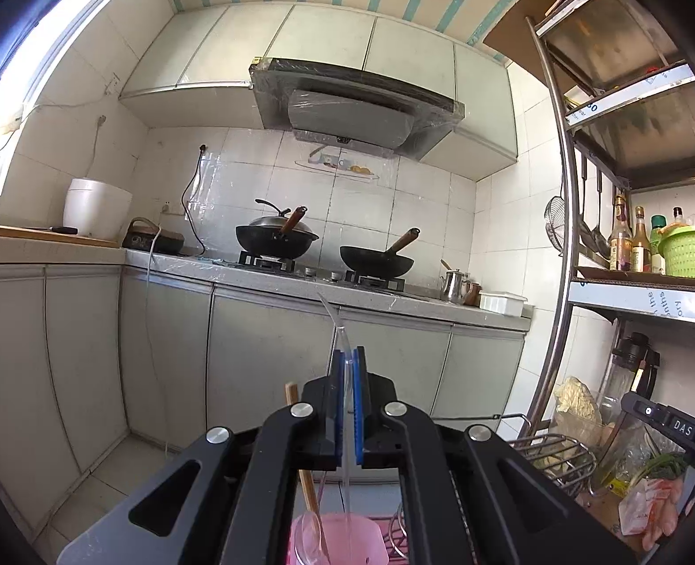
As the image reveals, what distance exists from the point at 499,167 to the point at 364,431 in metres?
1.52

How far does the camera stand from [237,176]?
4.170 ft

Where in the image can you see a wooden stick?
(292, 393)

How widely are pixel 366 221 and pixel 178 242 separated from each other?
0.93 m

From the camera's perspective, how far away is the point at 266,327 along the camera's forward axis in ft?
2.56

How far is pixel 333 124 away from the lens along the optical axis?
3.896ft

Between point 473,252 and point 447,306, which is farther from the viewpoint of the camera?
point 473,252

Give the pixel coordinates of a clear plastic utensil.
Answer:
(348, 377)

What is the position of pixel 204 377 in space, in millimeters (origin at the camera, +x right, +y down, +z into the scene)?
(-465, 306, 755)

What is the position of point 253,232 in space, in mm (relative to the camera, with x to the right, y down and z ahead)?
(-349, -186, 956)

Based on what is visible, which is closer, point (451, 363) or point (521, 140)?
point (451, 363)

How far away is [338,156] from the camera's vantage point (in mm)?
1345

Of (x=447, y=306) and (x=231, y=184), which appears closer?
(x=447, y=306)

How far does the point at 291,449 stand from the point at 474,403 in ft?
3.49

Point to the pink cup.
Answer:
(347, 543)

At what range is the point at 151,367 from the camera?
2.379 ft

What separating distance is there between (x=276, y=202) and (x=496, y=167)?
1.18 m

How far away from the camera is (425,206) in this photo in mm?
1423

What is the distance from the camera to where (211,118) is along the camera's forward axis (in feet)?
3.74

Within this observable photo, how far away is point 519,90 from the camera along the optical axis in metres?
0.98
